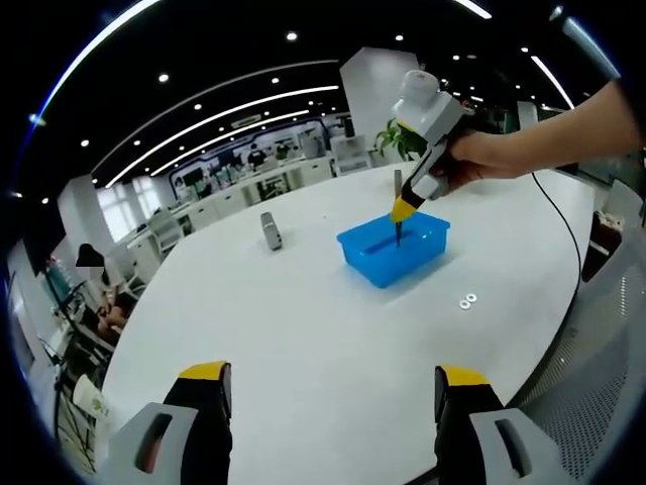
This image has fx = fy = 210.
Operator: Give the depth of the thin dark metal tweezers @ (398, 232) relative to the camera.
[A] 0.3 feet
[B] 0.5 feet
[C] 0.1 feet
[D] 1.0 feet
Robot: D
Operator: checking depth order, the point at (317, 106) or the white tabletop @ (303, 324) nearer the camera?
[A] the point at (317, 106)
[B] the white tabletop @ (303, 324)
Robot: B
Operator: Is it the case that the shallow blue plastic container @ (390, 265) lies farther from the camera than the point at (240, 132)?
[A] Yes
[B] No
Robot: B
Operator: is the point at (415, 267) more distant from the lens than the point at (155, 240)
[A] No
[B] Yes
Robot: A
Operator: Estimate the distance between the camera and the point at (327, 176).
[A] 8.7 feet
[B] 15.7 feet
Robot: A
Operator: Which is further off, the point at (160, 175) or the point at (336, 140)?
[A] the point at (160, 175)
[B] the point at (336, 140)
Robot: A
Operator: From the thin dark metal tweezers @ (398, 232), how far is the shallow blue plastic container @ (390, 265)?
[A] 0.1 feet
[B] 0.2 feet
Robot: B
